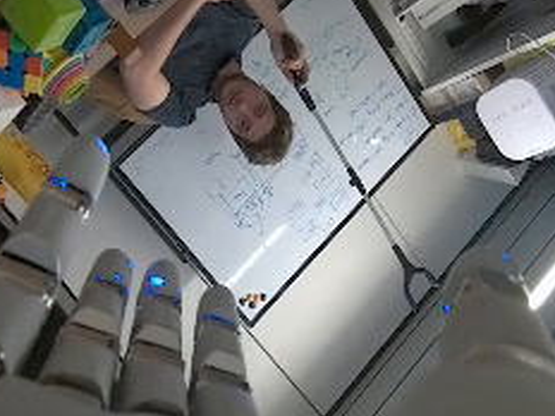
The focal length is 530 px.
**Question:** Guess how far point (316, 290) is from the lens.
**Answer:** 235.4 cm

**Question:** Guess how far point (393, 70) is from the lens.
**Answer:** 229.6 cm

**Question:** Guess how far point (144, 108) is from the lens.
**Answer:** 156.8 cm

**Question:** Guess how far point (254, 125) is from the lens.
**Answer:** 155.4 cm

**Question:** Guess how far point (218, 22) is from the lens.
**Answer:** 155.2 cm

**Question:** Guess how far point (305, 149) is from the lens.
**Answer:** 215.8 cm

